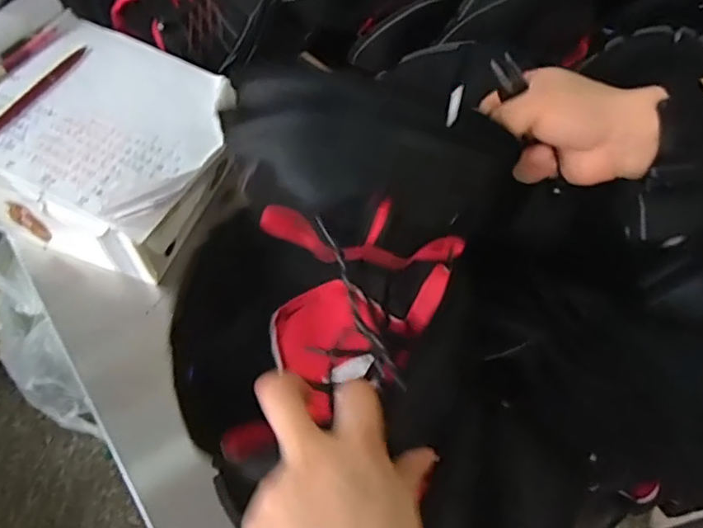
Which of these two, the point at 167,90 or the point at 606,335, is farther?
the point at 167,90

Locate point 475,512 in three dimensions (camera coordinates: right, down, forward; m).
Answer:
(0.072, 0.143, 0.325)

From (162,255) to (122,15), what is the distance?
0.954 feet

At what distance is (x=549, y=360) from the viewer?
1.100 ft

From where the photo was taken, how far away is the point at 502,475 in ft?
1.083

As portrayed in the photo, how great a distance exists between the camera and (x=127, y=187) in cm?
48.1

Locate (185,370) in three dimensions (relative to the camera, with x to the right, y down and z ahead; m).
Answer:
(-0.102, 0.066, 0.353)

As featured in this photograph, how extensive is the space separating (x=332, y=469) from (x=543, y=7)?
553 mm

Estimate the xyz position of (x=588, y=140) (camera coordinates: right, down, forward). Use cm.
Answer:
(14.7, -7.6, 34.5)

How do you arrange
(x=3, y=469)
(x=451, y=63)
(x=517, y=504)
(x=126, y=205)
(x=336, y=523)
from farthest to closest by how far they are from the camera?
1. (x=3, y=469)
2. (x=451, y=63)
3. (x=126, y=205)
4. (x=517, y=504)
5. (x=336, y=523)

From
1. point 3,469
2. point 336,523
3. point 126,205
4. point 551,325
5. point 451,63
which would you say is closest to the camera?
point 336,523

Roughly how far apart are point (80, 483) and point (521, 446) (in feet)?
3.655

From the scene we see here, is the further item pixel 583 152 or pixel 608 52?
pixel 608 52

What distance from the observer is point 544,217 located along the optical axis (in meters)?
0.467

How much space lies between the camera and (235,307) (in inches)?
15.87

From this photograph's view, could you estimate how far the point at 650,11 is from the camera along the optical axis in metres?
0.637

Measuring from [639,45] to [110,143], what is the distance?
20.74 inches

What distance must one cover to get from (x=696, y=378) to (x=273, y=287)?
287 mm

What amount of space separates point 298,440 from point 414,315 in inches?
5.24

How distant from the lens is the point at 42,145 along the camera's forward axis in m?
0.521

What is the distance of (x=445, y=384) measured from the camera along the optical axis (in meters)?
0.341

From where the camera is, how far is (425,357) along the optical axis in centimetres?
34.2
